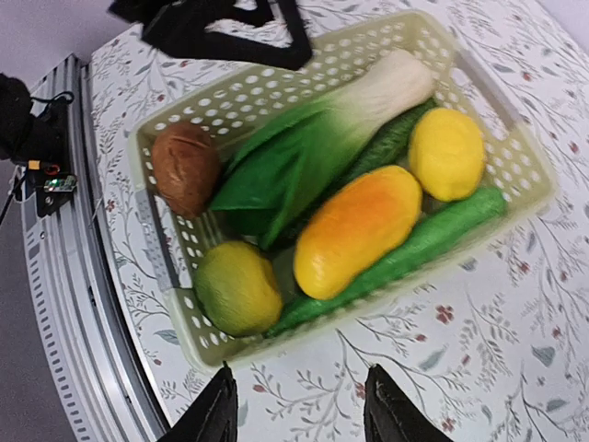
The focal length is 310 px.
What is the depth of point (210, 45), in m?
0.12
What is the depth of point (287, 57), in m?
0.15
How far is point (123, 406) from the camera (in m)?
0.26
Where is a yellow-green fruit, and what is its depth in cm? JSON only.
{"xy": [237, 287], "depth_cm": 20.2}
